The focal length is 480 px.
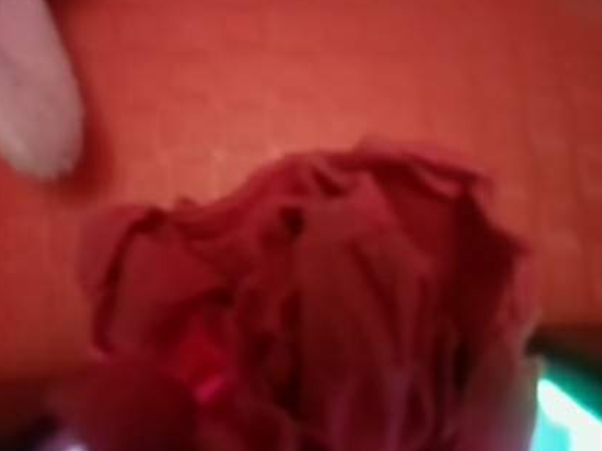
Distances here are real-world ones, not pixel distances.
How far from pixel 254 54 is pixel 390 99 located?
0.023m

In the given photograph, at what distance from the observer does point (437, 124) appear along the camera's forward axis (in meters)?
0.077

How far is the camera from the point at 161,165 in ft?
0.242

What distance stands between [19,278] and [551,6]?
97 mm

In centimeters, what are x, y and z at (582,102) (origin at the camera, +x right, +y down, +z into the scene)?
(4.8, -2.1, 7.9)

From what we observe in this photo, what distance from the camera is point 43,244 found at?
0.071 meters

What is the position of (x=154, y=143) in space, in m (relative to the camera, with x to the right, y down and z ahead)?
(-0.022, -0.012, 0.074)

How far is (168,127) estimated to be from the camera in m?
0.074

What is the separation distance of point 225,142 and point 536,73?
0.175 ft

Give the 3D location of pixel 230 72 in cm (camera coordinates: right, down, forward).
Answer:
(-1.1, -2.4, 7.6)

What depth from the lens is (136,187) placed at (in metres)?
0.073

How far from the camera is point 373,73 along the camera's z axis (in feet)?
0.254

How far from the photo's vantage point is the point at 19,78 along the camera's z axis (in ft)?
0.207

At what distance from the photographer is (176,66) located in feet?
0.248

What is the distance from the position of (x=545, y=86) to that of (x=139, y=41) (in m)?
0.067

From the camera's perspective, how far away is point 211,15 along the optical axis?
77mm
